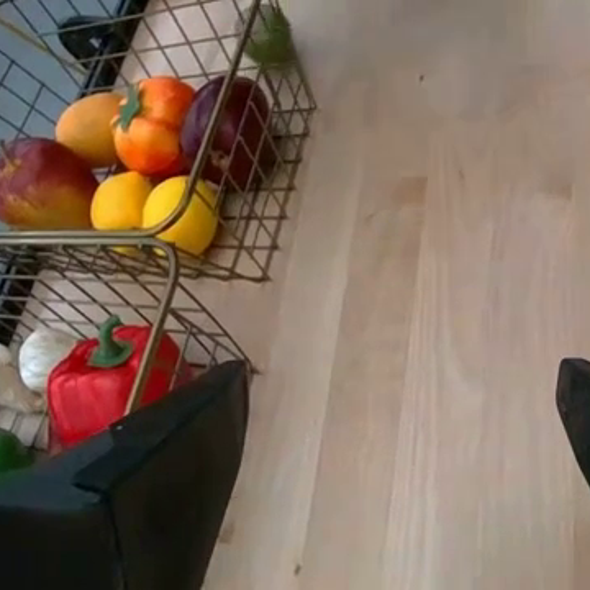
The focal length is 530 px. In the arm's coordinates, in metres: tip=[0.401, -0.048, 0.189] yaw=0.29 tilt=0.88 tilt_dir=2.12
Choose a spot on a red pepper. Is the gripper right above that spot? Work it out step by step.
Red pepper: at (92, 377)
Where the gripper would land: (487, 505)
Gap right in the image ≈ -0.206 m
Gap up in the image ≈ 0.068 m
Image right, in the arm's axes = (cos(yaw), sin(yaw)) = (cos(0.29), sin(0.29)) = (0.958, 0.286)
Image up, in the arm's axes = (-sin(yaw), cos(yaw)) = (-0.286, 0.958)
Move = gap right × image right + gap up × image up = -0.206 × (0.958, 0.286) + 0.068 × (-0.286, 0.958) = (-0.217, 0.006) m
New position = tip + move = (0.401, -0.048) + (-0.217, 0.006) = (0.184, -0.042) m
Length of the move = √((-0.217)² + 0.006²) = 0.217 m
Lined up (within 0.02 m)? 0.217 ≥ 0.02, so no
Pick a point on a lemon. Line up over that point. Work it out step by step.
Lemon: at (190, 235)
Where the gripper would land: (487, 505)
Gap right in the image ≈ -0.182 m
Gap up in the image ≈ 0.184 m
Image right, in the arm's axes = (cos(yaw), sin(yaw)) = (cos(0.29), sin(0.29)) = (0.958, 0.286)
Image up, in the arm's axes = (-sin(yaw), cos(yaw)) = (-0.286, 0.958)
Move = gap right × image right + gap up × image up = -0.182 × (0.958, 0.286) + 0.184 × (-0.286, 0.958) = (-0.227, 0.124) m
New position = tip + move = (0.401, -0.048) + (-0.227, 0.124) = (0.174, 0.076) m
Length of the move = √((-0.227)² + 0.124²) = 0.259 m
Lined up before moving (within 0.02 m)? 0.259 ≥ 0.02, so no
